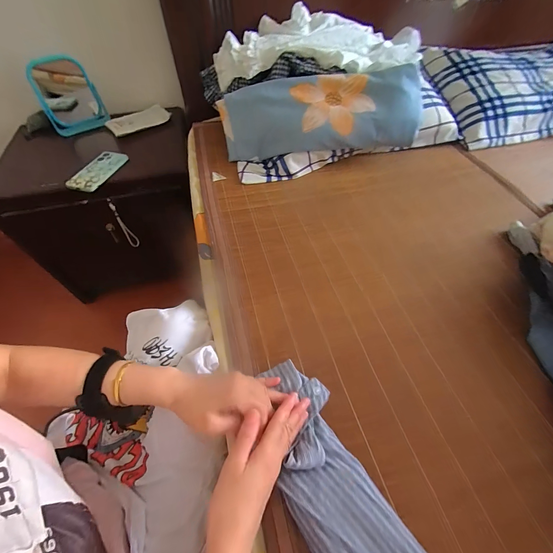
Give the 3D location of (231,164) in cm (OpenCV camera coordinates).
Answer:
(-12.1, -30.2, 72.6)

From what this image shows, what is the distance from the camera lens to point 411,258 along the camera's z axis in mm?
539

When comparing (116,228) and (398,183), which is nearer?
(398,183)

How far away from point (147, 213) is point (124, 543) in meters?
0.724

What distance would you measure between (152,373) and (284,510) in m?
0.228

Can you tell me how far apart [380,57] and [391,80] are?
10.2 cm

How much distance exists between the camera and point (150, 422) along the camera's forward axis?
0.416 meters

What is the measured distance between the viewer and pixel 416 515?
0.310 metres

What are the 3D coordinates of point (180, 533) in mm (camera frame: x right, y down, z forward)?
(-123, 328, 345)

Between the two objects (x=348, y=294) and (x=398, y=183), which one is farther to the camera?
(x=398, y=183)

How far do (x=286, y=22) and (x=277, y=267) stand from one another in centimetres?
64.5

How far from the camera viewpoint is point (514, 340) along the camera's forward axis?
0.433 metres

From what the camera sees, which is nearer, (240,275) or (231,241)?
(240,275)

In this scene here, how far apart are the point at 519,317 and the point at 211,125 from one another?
2.888 ft

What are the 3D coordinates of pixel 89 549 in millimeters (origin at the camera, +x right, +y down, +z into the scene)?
(-184, 269, 266)

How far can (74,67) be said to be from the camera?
42.60 inches

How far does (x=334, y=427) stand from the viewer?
37.6 centimetres

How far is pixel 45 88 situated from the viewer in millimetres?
1179

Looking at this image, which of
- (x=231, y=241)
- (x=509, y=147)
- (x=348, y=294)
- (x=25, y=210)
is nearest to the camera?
(x=348, y=294)

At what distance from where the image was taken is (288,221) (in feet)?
1.977

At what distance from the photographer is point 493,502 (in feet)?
1.032

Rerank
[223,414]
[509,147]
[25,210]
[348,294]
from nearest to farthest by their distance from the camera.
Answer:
1. [223,414]
2. [348,294]
3. [25,210]
4. [509,147]

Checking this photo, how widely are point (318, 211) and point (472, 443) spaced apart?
1.585 ft
